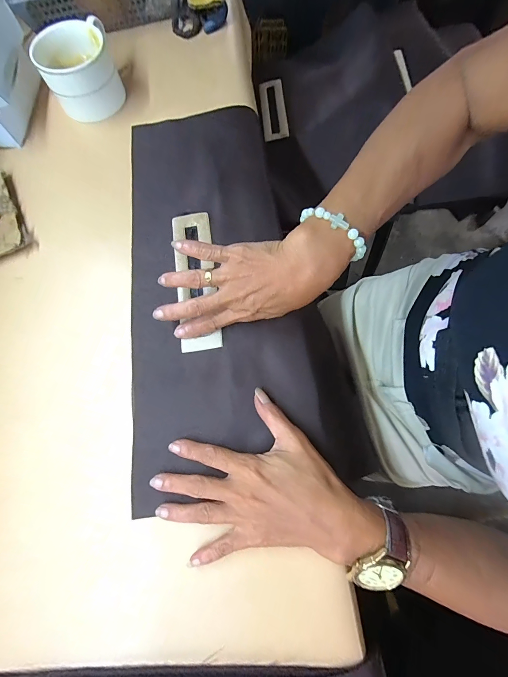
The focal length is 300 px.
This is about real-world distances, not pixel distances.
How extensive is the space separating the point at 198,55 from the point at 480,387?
0.535 m

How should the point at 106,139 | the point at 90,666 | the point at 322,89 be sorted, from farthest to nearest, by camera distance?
the point at 322,89, the point at 106,139, the point at 90,666

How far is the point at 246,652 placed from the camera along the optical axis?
0.229m

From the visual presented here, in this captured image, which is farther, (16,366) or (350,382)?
(350,382)

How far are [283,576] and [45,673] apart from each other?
19.3cm

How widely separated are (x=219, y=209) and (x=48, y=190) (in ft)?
0.698

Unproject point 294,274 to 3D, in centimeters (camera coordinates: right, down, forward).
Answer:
(3.2, -5.1, 23.8)

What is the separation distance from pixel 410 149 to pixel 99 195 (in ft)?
1.109

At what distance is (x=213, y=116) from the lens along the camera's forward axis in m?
0.378

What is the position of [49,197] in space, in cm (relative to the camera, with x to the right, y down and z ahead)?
(-24.4, -16.9, 36.3)

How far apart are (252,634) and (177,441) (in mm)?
160

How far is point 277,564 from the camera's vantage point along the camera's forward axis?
0.903 ft

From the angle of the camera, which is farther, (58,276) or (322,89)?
(322,89)

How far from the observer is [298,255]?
0.766ft

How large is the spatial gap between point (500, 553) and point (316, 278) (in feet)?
0.847

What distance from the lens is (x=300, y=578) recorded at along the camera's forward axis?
26.5 centimetres

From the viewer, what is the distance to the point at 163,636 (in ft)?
0.779

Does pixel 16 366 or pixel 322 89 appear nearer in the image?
pixel 16 366

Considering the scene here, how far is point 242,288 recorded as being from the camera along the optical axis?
25.9cm

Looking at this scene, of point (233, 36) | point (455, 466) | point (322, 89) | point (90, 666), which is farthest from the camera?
point (322, 89)

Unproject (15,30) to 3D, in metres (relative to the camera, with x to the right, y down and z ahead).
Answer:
(-0.292, -0.377, 0.372)

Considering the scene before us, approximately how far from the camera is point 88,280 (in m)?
0.360

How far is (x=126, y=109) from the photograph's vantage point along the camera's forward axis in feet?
1.297
